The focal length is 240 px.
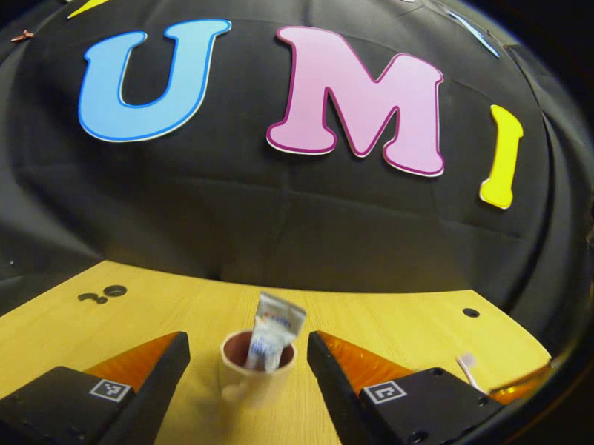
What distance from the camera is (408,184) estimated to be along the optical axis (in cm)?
42.1

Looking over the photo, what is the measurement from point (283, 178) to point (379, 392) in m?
0.38

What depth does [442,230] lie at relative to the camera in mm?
467

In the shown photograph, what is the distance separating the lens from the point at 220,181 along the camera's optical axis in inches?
15.63

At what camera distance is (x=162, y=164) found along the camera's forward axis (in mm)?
369

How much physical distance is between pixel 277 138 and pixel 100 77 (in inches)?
15.73

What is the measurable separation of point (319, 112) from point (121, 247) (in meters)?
0.54

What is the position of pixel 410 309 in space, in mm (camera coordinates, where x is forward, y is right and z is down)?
(489, 282, 226)

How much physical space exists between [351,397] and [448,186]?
49.6 centimetres

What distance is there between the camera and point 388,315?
462 millimetres

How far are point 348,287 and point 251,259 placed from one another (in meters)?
0.24

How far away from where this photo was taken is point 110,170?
357mm

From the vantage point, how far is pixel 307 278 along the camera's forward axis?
508 mm

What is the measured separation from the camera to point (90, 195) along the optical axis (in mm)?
373

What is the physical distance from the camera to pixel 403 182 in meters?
0.42

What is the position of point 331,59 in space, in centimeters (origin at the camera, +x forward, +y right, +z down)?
(31.9, 7.8, -31.9)

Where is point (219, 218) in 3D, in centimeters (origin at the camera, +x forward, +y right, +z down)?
(43.0, -14.5, -1.0)

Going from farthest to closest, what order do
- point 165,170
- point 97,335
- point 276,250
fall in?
point 276,250 → point 165,170 → point 97,335

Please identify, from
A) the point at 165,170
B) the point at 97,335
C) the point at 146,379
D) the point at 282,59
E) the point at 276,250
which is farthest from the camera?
the point at 276,250

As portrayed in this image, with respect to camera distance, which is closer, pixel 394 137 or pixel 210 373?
pixel 210 373

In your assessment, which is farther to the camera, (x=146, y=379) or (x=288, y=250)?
(x=288, y=250)

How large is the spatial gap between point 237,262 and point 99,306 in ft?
1.02
